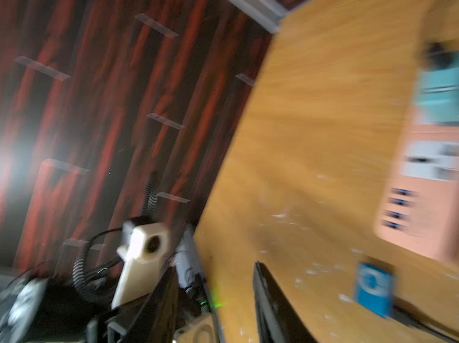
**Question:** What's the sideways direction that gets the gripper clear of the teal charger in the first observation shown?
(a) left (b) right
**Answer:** a

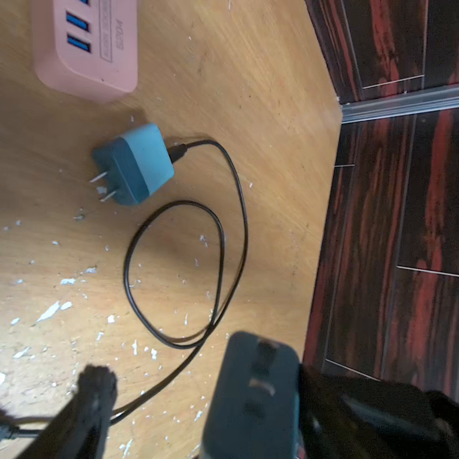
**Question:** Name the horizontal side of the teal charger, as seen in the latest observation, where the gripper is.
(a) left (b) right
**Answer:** b

